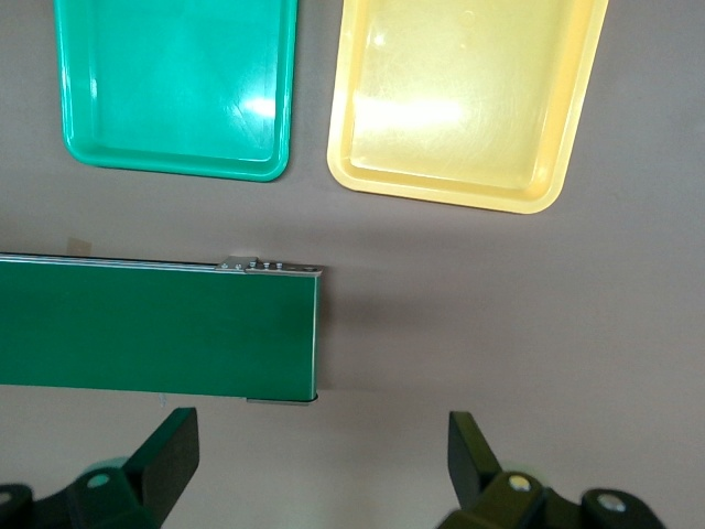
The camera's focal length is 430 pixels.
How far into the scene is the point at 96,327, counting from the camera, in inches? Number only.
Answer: 18.7
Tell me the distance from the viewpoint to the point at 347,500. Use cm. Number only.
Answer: 60.4
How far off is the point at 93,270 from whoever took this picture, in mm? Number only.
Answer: 459
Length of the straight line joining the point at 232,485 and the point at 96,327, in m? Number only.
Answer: 0.298
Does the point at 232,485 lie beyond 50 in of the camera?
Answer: no
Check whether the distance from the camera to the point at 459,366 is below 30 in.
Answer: yes
